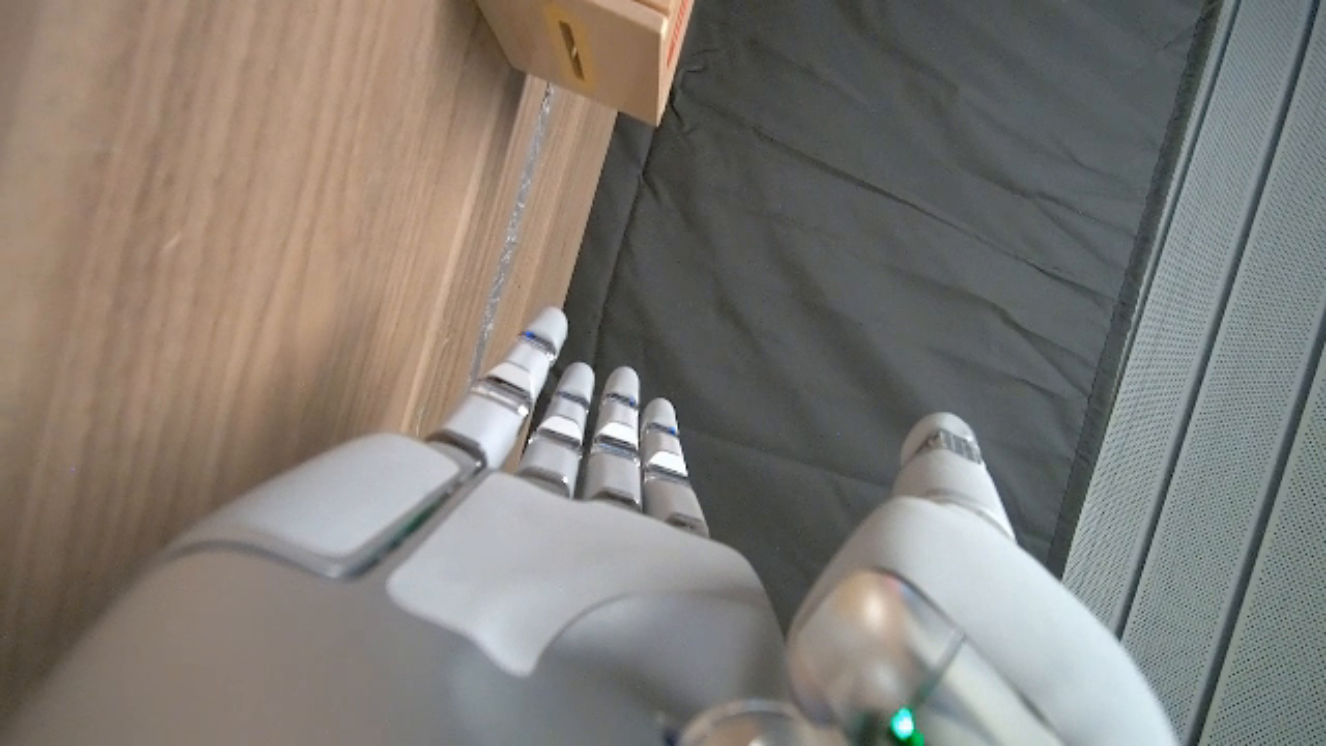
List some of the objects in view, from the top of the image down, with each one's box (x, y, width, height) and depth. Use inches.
1. dark grey fabric sheet: [561, 0, 641, 620], 25.7 in
2. grey perforated metal panel: [1063, 0, 248, 630], 51.8 in
3. wooden box: [477, 0, 215, 124], 8.1 in

